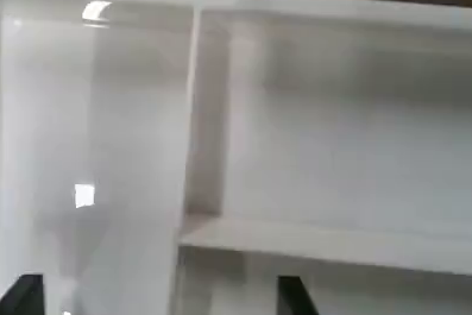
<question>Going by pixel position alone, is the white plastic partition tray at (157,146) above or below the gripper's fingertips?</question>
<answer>Above.</answer>
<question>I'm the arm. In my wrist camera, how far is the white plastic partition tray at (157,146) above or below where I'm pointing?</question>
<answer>Up by 0.046 meters.</answer>
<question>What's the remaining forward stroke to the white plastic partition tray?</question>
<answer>Roughly 0.014 meters.</answer>
